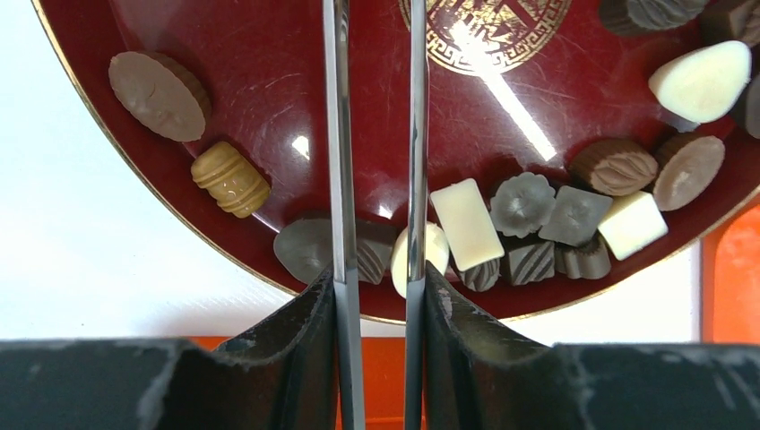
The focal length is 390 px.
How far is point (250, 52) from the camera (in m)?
0.151
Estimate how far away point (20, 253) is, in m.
0.185
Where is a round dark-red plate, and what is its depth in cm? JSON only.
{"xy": [560, 96], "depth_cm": 16.7}
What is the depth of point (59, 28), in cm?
12.4
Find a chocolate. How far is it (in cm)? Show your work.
Pixel: (689, 156)
Edge pixels: (686, 204), (691, 133)
Size in pixels = sqrt((691 - 686)^2 + (204 - 133)^2) = 71 px
Actual size: about 3.3 cm
Distance = focal length * actual size / size in pixels = 390 * 3.3 / 71 = 18.1 cm
